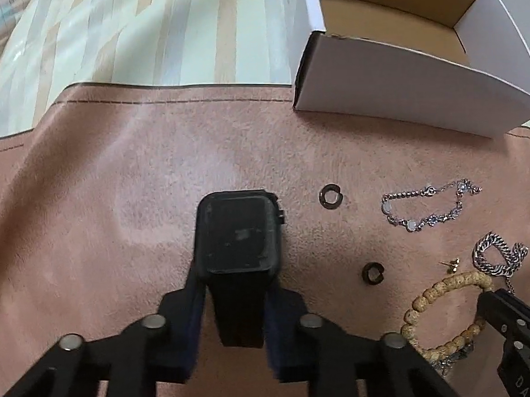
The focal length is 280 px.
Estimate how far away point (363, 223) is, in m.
0.144
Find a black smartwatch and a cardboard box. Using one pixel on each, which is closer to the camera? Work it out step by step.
Black smartwatch: at (236, 257), depth: about 10.0 cm
Cardboard box: at (392, 33), depth: about 16.3 cm
Comparison: 10.0 < 16.3
Answer: black smartwatch
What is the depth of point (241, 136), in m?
0.156
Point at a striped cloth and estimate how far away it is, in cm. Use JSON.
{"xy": [183, 6], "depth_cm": 15.9}
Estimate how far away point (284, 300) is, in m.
0.095
